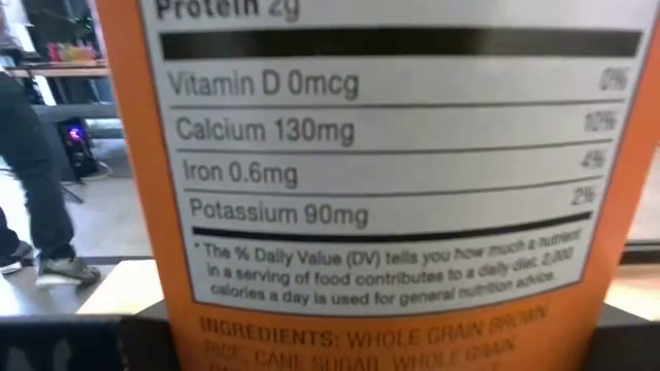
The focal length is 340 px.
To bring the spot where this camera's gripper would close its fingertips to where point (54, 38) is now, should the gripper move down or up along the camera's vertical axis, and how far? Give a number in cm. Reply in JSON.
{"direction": "up", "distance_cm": 111.7}

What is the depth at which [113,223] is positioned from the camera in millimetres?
2030

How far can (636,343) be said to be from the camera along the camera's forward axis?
43 millimetres

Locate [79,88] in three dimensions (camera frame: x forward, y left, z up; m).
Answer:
(2.579, 1.976, 0.787)

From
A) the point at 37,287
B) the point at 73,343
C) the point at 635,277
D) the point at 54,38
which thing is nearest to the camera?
the point at 73,343

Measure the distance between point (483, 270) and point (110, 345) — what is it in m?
0.043

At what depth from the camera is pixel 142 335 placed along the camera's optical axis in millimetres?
37

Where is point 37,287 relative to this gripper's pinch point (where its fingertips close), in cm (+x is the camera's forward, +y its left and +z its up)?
(136.5, 132.7, -41.9)

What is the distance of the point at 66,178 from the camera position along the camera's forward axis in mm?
2475

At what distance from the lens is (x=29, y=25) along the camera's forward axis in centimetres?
233.3

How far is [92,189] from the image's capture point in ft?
8.073

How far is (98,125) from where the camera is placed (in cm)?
266.9

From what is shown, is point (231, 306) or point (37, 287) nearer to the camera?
point (231, 306)

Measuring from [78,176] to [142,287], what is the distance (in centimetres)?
276.0

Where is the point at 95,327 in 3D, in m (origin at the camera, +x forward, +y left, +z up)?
(0.034, 0.025, -0.014)

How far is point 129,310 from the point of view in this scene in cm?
32.1

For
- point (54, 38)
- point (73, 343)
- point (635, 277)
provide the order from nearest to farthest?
point (73, 343), point (635, 277), point (54, 38)

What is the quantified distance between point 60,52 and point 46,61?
14.1 cm

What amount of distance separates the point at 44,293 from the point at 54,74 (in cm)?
167.1

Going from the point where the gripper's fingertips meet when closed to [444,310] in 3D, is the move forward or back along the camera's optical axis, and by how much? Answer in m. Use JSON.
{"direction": "back", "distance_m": 0.066}

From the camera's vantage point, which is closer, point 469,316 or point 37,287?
point 469,316

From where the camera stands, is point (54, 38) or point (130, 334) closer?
point (130, 334)

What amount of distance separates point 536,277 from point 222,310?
40mm

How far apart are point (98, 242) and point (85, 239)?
0.343 feet

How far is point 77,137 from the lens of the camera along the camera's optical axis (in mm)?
2427

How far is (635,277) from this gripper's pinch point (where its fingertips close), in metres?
0.383

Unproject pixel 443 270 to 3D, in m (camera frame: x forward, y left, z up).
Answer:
(0.042, -0.014, -0.010)
